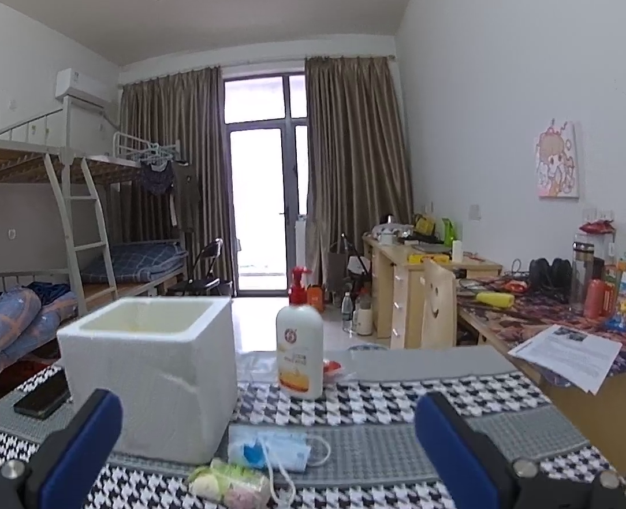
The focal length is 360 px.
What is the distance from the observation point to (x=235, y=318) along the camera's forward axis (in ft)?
10.680

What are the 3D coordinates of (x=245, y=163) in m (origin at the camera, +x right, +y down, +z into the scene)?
(-0.748, -1.050, 3.928)

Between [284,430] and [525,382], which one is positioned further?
[525,382]

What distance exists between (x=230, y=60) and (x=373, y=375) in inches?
162.16

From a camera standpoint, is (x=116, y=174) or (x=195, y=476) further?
(x=116, y=174)

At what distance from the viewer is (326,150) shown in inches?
145.90

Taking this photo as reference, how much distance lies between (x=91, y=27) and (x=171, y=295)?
306.5cm

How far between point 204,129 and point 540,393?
3.962 metres

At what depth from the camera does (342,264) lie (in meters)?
3.487

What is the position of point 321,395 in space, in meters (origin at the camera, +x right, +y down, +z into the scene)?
(0.017, 0.213, 0.510)

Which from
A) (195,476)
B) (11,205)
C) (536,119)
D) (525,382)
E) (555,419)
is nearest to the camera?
(195,476)

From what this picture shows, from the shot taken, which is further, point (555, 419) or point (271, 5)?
point (271, 5)

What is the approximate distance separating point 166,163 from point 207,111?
1.163m

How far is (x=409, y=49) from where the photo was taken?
3.103 meters

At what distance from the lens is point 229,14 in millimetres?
3017

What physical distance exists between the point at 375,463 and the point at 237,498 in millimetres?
166

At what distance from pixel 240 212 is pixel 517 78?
321.4 centimetres

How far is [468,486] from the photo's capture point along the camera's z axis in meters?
0.069

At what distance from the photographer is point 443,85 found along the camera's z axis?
2.410m

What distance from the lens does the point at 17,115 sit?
2069 millimetres

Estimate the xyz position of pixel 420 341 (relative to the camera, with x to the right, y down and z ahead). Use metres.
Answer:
(0.584, 0.453, 1.805)

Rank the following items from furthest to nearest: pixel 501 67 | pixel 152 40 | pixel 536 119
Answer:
pixel 152 40 → pixel 501 67 → pixel 536 119

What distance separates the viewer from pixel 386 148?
12.136 feet
